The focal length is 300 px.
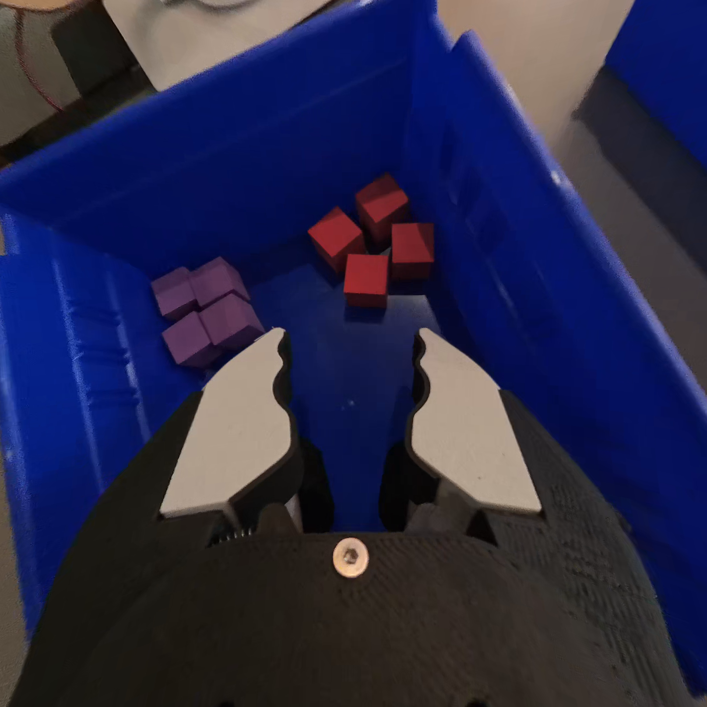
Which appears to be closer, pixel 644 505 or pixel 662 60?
pixel 644 505

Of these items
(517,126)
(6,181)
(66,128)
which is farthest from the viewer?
(66,128)

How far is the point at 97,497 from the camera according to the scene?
0.401ft

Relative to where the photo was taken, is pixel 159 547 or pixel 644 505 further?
pixel 644 505

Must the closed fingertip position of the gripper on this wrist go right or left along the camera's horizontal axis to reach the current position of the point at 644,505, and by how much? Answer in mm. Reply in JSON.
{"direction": "right", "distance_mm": 108}

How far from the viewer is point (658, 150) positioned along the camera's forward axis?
19.6 cm

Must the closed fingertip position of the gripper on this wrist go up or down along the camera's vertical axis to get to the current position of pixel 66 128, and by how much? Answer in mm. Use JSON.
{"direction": "up", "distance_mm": 189}

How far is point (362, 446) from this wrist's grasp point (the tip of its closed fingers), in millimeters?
82

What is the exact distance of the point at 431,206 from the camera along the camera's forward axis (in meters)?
0.177

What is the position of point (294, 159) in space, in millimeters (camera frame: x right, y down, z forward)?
(-33, -107, 163)

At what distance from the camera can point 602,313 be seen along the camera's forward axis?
9.8cm

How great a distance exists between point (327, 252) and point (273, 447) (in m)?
0.142

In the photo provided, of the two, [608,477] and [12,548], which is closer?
[608,477]

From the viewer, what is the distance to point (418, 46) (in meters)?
0.134

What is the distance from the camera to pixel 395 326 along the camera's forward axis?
0.198 meters

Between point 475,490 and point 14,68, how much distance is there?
19.99 inches

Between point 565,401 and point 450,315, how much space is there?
3.34 inches

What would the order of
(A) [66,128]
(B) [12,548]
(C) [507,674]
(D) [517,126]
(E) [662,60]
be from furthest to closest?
(A) [66,128]
(B) [12,548]
(E) [662,60]
(D) [517,126]
(C) [507,674]

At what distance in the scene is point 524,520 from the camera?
0.191 feet

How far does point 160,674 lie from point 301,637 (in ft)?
0.059

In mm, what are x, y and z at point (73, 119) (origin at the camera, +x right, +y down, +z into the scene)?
(-249, -208, 263)

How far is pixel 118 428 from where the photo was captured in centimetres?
14.1

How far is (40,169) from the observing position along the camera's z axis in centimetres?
12.7

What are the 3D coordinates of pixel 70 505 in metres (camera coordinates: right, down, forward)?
(-0.108, 0.058, 0.113)

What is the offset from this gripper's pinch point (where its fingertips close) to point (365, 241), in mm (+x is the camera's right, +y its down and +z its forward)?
(9, -70, 67)

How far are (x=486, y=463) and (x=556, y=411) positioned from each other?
0.309 feet

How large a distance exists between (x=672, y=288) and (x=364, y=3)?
0.737ft
